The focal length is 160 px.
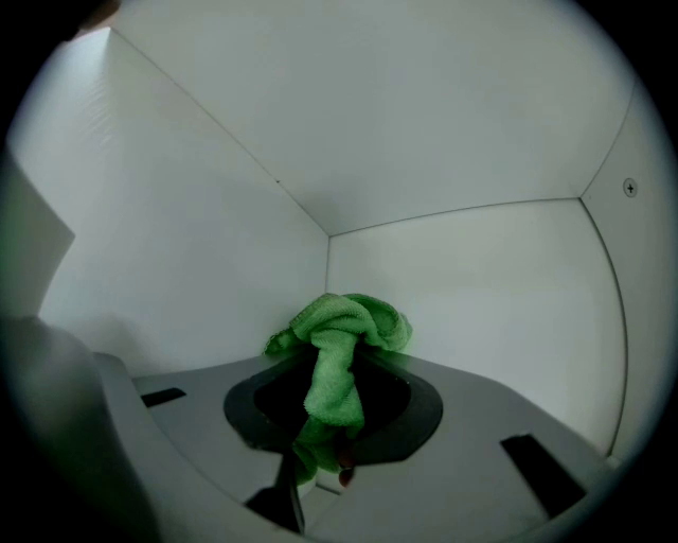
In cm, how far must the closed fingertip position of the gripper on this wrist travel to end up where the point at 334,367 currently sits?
1.9

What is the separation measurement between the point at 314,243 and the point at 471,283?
13.8 cm

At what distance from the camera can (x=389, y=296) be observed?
13.2cm

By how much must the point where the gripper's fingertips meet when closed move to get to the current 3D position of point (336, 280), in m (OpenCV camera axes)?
(0.003, -0.041, 0.054)

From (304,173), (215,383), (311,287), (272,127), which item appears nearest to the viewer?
(215,383)

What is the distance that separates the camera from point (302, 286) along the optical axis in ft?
0.419

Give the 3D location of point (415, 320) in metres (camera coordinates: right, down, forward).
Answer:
(0.059, 0.041, 0.116)

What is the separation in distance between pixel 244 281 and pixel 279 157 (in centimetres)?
8.4

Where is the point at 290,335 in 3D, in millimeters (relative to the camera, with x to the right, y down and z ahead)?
(-34, 45, 101)

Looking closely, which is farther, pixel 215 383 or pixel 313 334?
pixel 313 334

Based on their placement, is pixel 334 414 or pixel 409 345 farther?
pixel 409 345

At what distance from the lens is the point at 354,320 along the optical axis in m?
0.096

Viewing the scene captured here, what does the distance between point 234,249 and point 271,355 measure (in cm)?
6.3

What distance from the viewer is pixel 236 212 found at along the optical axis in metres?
0.081

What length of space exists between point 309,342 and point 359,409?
58 mm

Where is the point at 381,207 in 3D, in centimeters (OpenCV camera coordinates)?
(3.5, -5.2, 12.9)

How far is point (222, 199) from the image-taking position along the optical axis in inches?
2.86

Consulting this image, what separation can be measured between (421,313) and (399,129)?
12.6cm

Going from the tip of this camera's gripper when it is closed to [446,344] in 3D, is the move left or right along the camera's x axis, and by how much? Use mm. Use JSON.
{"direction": "right", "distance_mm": 85}

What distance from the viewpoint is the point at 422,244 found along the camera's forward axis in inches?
5.11

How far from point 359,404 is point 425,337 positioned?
68 mm

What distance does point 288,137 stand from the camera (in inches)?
3.14

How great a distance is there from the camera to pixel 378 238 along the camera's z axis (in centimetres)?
15.0

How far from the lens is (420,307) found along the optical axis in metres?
0.117

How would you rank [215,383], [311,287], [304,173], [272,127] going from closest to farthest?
[215,383] → [272,127] → [304,173] → [311,287]

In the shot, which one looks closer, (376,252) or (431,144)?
(431,144)

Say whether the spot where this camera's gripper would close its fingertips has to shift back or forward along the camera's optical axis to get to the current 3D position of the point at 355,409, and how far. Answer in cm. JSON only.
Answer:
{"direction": "back", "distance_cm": 2.1}
